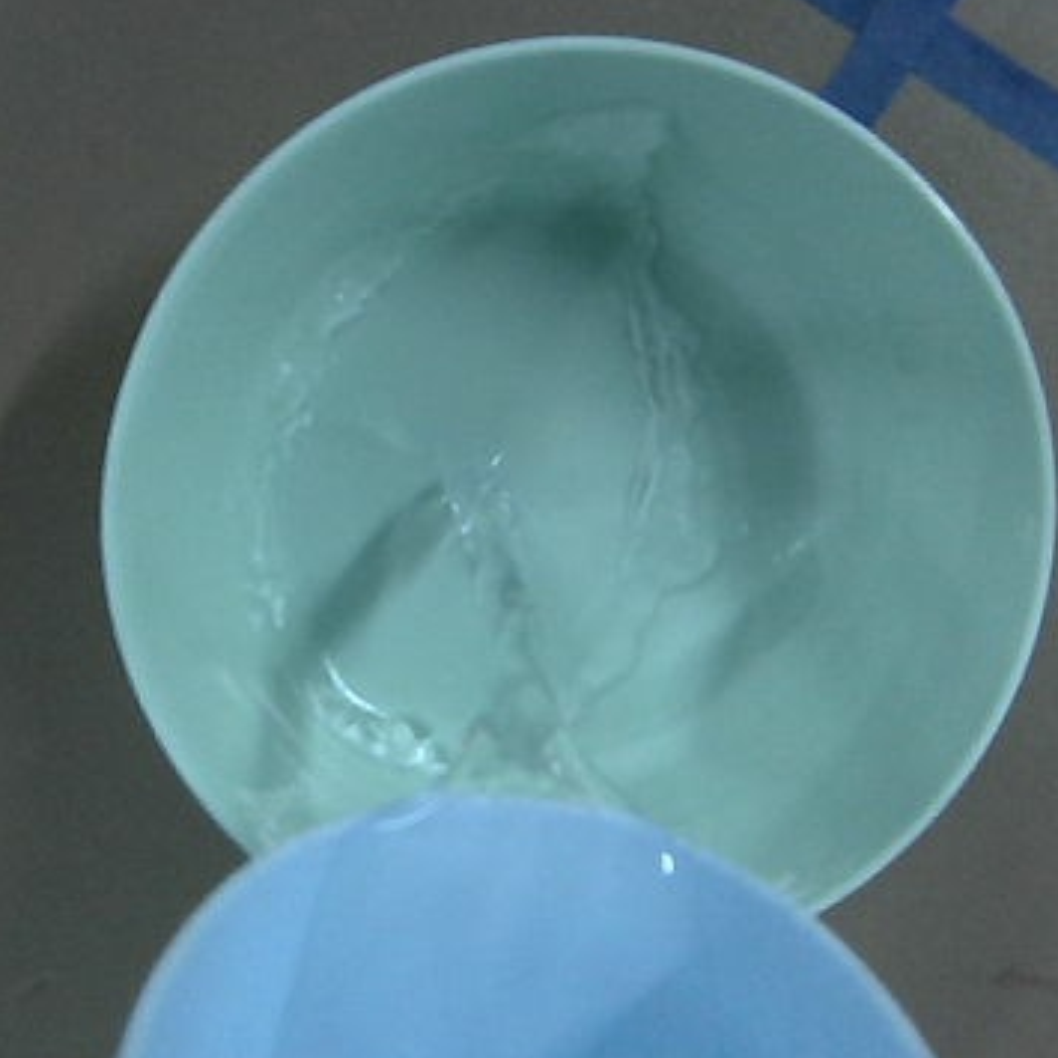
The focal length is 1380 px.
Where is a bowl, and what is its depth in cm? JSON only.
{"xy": [582, 430], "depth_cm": 21.3}
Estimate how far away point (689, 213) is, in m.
0.196
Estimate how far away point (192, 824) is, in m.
0.225
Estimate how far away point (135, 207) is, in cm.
21.6
